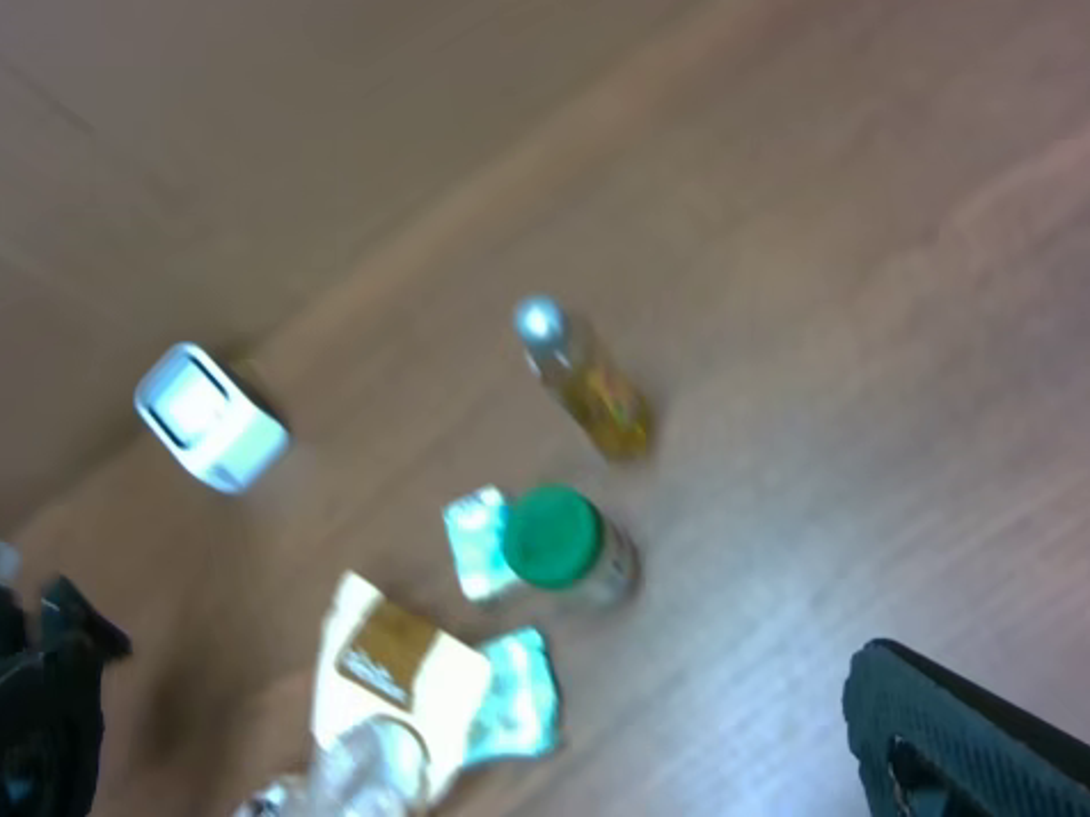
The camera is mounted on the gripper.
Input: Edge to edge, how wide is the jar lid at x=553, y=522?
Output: Approximately 6.4 centimeters.
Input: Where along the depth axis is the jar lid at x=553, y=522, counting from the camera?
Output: Maybe 47.7 centimeters.
